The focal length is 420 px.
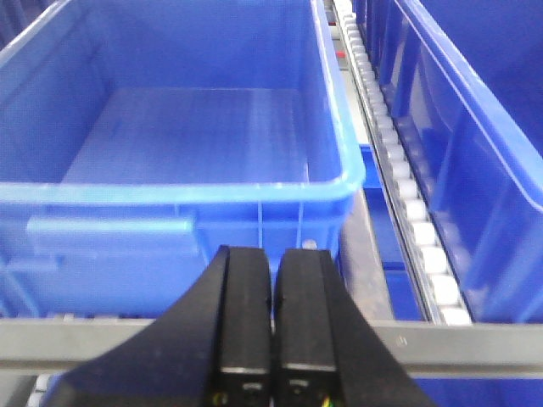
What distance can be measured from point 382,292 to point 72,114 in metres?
0.426

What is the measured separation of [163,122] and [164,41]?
0.413ft

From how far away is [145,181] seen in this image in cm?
50.4

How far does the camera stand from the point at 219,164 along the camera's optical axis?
0.529 metres

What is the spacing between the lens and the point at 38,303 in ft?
1.145

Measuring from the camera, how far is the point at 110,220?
26.6 centimetres

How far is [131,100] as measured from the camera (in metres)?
0.646

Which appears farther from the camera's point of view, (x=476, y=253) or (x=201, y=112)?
(x=201, y=112)

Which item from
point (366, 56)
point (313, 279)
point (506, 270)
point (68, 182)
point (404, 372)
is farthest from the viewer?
point (366, 56)

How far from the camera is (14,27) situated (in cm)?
75.4

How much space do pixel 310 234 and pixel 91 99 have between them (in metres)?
0.432

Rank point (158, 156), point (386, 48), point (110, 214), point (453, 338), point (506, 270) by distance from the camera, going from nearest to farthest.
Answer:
point (110, 214) < point (506, 270) < point (453, 338) < point (158, 156) < point (386, 48)

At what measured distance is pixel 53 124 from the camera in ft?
1.594

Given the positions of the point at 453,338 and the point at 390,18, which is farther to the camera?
the point at 390,18

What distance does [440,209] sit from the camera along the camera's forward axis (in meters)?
0.439

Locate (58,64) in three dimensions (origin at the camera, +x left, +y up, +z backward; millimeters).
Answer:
(241, 142, -500)

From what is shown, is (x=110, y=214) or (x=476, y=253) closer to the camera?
(x=110, y=214)

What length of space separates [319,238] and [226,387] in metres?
0.217

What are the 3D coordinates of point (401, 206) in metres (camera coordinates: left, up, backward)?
(-0.166, -0.026, -0.499)

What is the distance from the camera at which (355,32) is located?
82.0 cm

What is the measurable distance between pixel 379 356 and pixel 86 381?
0.168ft

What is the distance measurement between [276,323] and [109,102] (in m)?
0.615

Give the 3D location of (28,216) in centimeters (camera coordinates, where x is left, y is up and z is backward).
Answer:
(14.9, -2.0, -26.9)
